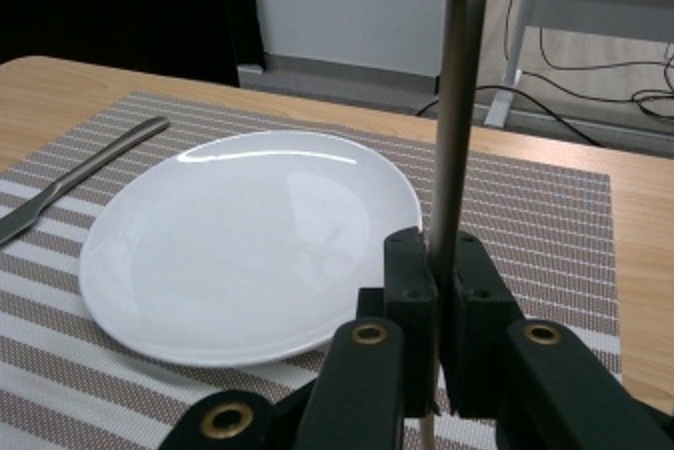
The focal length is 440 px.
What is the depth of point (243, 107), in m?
0.409
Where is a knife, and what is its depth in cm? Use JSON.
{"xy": [63, 185], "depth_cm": 31.3}
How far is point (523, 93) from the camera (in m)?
1.709
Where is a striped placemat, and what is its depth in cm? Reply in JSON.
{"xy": [557, 213], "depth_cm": 30.0}
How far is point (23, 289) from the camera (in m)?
0.253
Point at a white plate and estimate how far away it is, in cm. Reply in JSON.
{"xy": [249, 241], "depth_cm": 27.5}
